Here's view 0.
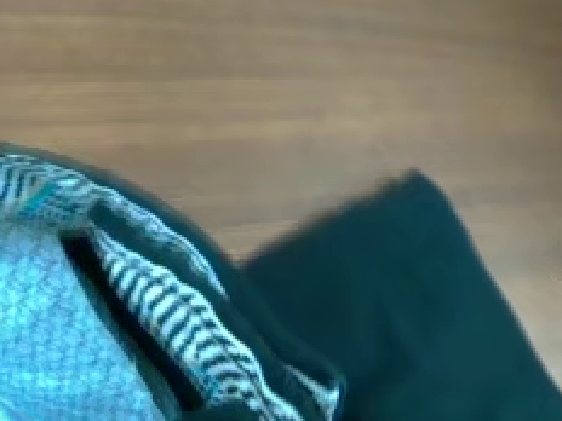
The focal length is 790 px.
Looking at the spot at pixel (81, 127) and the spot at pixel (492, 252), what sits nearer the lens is the spot at pixel (81, 127).
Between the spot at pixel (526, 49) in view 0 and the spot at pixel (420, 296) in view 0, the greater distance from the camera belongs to the spot at pixel (526, 49) in view 0.
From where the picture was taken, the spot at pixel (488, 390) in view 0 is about 0.43 meters away.
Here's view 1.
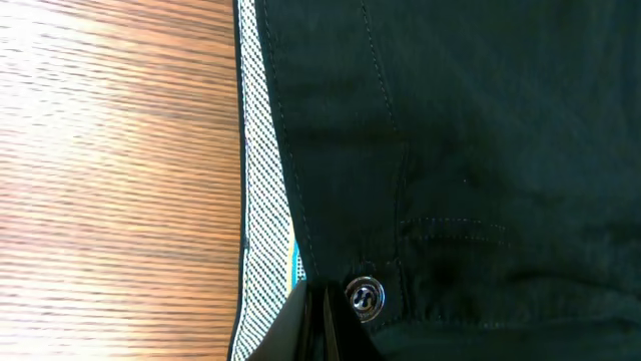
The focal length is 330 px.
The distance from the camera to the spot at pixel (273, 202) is 0.12 meters.
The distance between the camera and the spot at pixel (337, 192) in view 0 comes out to 0.46 meters.
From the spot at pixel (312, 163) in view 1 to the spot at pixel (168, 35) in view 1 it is 0.07 meters.
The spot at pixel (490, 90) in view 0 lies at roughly 0.55 meters from the camera.
